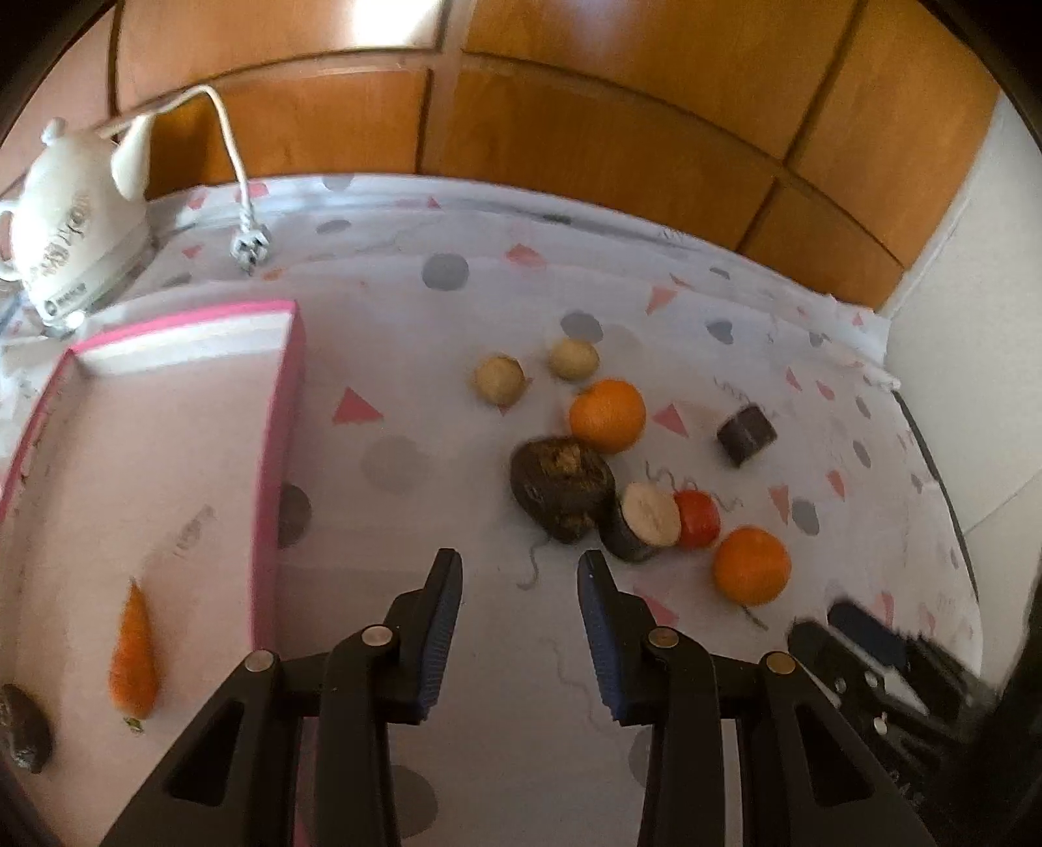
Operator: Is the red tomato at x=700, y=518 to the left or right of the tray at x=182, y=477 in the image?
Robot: right
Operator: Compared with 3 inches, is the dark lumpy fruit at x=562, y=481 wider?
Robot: no
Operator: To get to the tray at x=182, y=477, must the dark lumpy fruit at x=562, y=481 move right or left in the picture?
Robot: left
